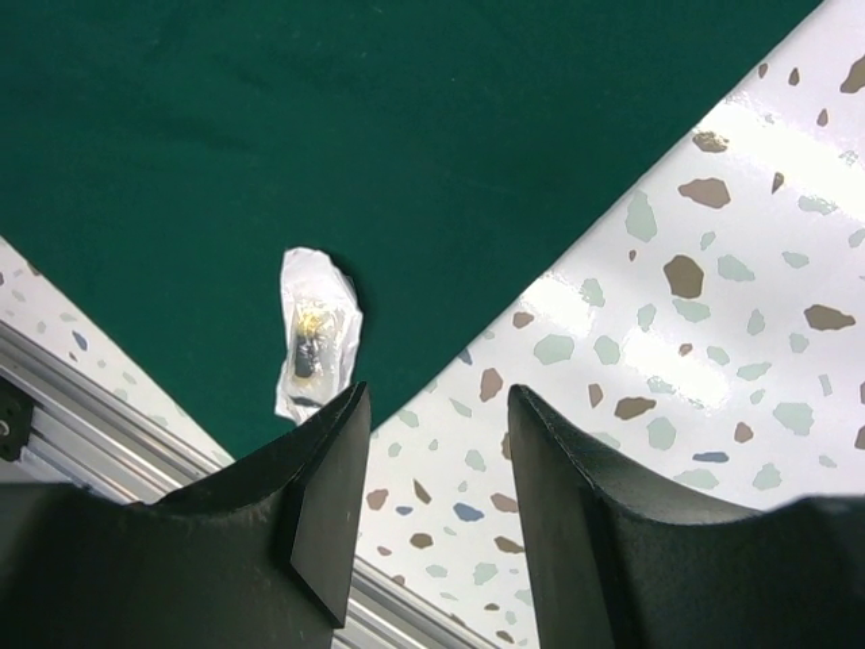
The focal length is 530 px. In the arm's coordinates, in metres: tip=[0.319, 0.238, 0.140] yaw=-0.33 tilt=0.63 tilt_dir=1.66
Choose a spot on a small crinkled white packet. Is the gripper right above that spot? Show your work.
Small crinkled white packet: pixel (322, 317)
Going straight down, the gripper lands at: (513, 294)
Gap right in the picture ≈ -0.105 m
Gap up in the picture ≈ -0.019 m
Picture right, in the arm's axes = (cos(yaw), sin(yaw)) = (cos(-0.33), sin(-0.33)) = (0.946, -0.324)
Picture up, in the arm's axes = (-sin(yaw), cos(yaw)) = (0.324, 0.946)
Move = gap right * picture right + gap up * picture up = -0.105 * (0.946, -0.324) + (-0.019) * (0.324, 0.946) = (-0.105, 0.016) m
Target = tip + move = (0.319, 0.238) + (-0.105, 0.016) = (0.214, 0.254) m
Distance to move = sqrt((-0.105)^2 + 0.016^2) = 0.106 m
Lined up (within 0.02 m)? 0.106 >= 0.02, so no
